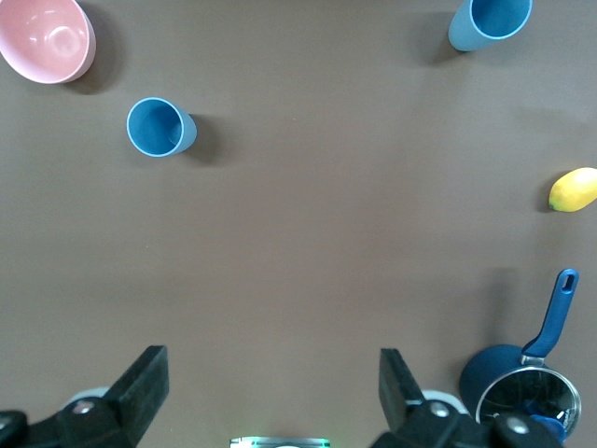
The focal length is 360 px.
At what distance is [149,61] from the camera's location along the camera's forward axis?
1.872 ft

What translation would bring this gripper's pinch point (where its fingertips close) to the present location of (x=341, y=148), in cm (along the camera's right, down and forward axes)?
(7.8, -18.6, 43.1)

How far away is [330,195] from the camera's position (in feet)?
2.004

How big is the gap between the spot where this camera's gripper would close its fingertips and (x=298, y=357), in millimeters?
543

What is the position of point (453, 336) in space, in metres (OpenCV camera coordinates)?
(0.282, 0.205, 0.662)

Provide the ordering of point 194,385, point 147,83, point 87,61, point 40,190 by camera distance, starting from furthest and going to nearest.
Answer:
point 194,385
point 40,190
point 147,83
point 87,61

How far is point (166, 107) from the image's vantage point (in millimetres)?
530

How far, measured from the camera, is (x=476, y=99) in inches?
22.67

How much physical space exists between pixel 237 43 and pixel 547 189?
56.4 centimetres

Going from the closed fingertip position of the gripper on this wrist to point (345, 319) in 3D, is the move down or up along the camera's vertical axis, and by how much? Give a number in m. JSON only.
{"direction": "down", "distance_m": 0.112}

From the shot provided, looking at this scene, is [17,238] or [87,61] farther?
[17,238]

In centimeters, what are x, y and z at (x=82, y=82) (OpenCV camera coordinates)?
(-35.3, -23.1, 57.8)

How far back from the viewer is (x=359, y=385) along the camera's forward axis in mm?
685

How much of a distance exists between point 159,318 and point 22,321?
258 mm

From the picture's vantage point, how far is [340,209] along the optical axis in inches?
24.23

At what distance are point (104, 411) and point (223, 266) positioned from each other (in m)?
0.539

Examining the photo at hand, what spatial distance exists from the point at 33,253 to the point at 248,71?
49.8 cm

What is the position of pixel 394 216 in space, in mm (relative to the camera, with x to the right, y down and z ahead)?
(159, -16, 617)

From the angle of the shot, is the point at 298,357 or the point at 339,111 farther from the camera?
the point at 298,357

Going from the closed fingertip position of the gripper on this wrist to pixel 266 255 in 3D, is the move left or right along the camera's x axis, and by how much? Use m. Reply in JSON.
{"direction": "left", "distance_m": 0.050}

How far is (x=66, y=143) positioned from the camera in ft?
1.963

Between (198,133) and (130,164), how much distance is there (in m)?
0.129

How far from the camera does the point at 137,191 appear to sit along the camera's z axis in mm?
614

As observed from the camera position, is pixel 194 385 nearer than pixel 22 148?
No

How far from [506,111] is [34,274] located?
0.861 m

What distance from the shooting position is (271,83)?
1.886 feet

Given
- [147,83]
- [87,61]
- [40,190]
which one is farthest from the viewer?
[40,190]
